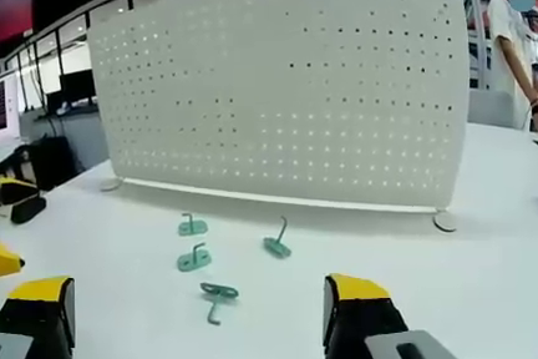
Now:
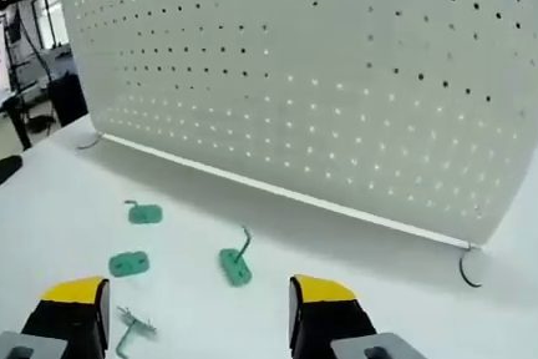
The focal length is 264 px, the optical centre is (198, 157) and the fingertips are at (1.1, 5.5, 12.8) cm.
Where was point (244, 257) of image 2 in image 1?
[282, 240]
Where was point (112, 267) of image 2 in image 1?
[180, 264]
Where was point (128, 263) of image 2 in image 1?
[193, 260]
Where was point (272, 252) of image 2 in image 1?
[298, 236]
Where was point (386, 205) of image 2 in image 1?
[369, 193]
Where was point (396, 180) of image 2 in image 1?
[372, 172]
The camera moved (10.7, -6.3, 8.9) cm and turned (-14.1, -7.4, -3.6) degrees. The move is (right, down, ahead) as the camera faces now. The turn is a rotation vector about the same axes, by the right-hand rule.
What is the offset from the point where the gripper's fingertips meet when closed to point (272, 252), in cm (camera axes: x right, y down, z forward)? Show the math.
Same point in image 1: (298, 236)
Lens distortion: significant, but it mostly cancels in the depth
With the camera's turn undone = (298, 236) rotated by (14.1, 7.4, 3.6) degrees = (330, 178)
Disparity in y = 178 - 252 = -74 px
Pixels from centre = 178 - 157 = 21 px
Depth = (focal length · move down - pixels from centre · move ahead) / disparity = (264 · (-6.3) - 21 · 8.9) / (-74) = (-1663.2 - 186.9) / (-74) = -1850.1 / (-74) = 25.0 cm
Right of the camera ≈ 7.5 cm
Down from the camera ≈ 9.7 cm
Offset = (right, down, depth) - fingertips = (7.5, 9.7, 25.0) - (1.1, 5.5, 12.8) = (6.4, 4.2, 12.2) cm
Between the fingers? no
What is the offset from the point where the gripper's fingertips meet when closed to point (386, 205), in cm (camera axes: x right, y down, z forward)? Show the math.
Same point in image 1: (369, 193)
Lens distortion: significant, but it mostly cancels in the depth
With the camera's turn undone = (369, 193) rotated by (14.1, 7.4, 3.6) degrees = (419, 141)
Disparity in y = 141 - 205 = -64 px
Pixels from centre = 141 - 157 = -16 px
Depth = (focal length · move down - pixels from centre · move ahead) / disparity = (264 · (-6.3) - (-16) · 8.9) / (-64) = (-1663.2 - (-142.4)) / (-64) = -1520.8 / (-64) = 23.8 cm
Right of the camera ≈ 21.2 cm
Down from the camera ≈ 5.3 cm
Offset = (right, down, depth) - fingertips = (21.2, 5.3, 23.8) - (1.1, 5.5, 12.8) = (20.1, -0.2, 11.0) cm
Between the fingers? no
